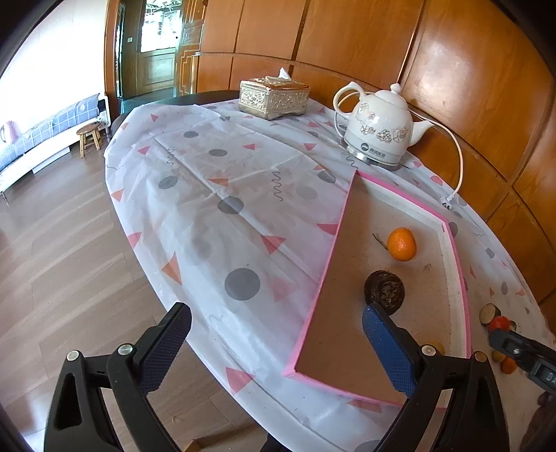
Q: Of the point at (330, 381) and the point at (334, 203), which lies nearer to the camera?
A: The point at (330, 381)
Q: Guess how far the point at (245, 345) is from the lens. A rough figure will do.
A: Approx. 16 cm
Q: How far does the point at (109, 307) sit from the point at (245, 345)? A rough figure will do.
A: Approx. 75 cm
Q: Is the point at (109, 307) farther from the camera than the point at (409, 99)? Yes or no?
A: Yes
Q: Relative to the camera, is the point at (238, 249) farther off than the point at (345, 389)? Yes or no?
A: Yes
